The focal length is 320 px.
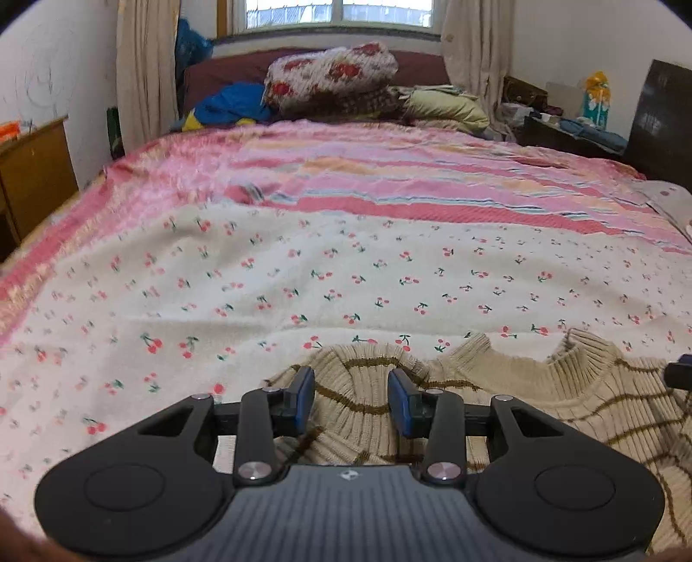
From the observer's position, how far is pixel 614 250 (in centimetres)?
35.9

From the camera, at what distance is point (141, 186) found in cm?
48.7

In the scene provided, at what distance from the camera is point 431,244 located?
1.084ft

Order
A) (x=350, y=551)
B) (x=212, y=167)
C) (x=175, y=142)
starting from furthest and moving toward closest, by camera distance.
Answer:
(x=175, y=142), (x=212, y=167), (x=350, y=551)

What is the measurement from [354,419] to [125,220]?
0.443 meters

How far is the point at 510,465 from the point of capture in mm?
57

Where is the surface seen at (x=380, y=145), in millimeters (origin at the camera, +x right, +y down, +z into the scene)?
(67, -337, 635)

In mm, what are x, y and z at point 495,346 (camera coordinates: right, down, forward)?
(111, 34, 225)

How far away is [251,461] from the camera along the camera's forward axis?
0.063 m

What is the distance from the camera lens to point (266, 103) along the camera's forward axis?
1.198 metres

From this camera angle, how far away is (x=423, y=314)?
0.824 ft

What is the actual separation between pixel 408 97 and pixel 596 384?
1409 mm

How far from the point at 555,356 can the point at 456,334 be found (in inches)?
3.18

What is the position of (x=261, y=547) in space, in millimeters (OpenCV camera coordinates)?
(-14, 39, 39)

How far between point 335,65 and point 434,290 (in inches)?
50.40

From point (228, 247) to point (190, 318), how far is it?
0.329 ft

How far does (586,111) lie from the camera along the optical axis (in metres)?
1.147

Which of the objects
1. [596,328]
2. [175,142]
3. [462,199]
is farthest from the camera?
[175,142]

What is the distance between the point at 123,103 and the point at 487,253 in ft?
6.654

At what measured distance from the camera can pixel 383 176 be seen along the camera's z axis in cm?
47.7

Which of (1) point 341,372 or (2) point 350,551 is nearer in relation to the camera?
(2) point 350,551

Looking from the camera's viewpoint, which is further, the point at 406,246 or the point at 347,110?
the point at 347,110

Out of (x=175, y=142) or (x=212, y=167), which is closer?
(x=212, y=167)
